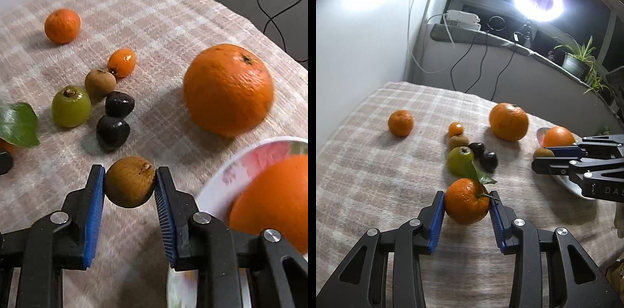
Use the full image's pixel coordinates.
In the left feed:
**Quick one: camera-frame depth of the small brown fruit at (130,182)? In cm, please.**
11.0 centimetres

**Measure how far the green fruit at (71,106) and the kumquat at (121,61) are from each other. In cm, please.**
6.4 centimetres

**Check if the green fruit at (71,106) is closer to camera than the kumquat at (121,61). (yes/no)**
yes

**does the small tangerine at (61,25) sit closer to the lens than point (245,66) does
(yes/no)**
no

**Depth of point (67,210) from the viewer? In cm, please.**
8.8 centimetres

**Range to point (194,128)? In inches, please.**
7.7 inches

